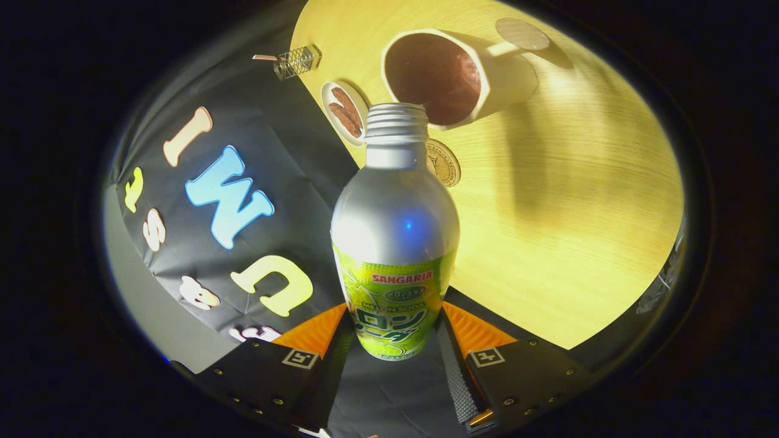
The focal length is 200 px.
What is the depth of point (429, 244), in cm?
7.8
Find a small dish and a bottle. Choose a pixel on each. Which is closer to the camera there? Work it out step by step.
Small dish: pixel (328, 98), depth ≈ 38.0 cm
Bottle: pixel (396, 222), depth ≈ 7.4 cm
Depths: 7.4 < 38.0
Closer to the camera: bottle
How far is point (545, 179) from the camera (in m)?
0.176
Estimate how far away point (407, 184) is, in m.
0.078
